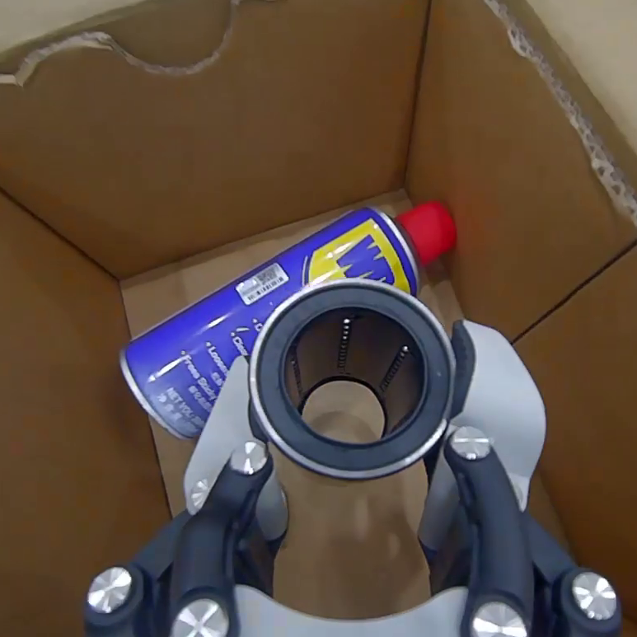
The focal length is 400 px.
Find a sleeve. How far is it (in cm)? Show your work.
Position in the image: (274, 386)
Opposite edges: (250, 379), (454, 379)
Apparent size = 454 − 250 = 204 px
Physical size ≈ 5.1 cm
Depth = focal length × physical size ÷ apparent size = 400 × 5.1 ÷ 204 = 10.0 cm
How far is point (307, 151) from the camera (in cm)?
23.1
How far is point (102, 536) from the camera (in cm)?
16.2
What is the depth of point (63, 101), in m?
0.156
